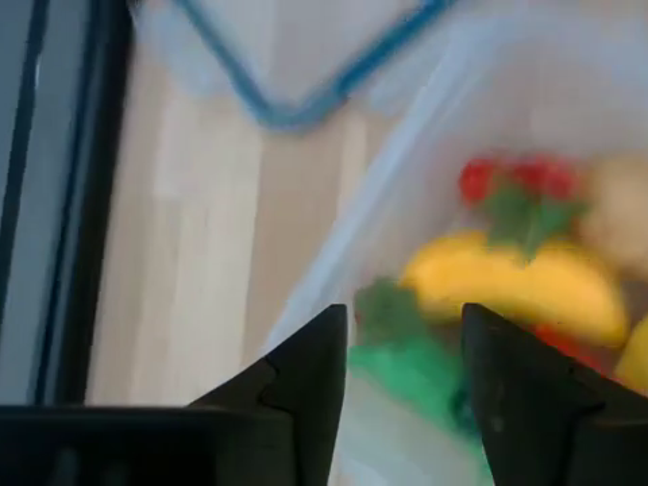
The Euclidean distance from the gripper fingertips to the yellow banana at <559, 290> is 0.08 meters.
